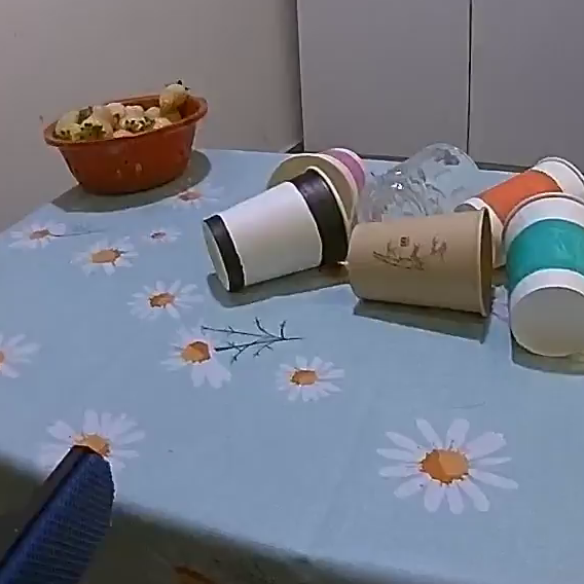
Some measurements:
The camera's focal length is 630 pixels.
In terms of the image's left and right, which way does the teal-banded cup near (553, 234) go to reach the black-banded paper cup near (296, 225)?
Left
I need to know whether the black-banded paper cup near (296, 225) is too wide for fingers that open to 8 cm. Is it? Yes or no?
No
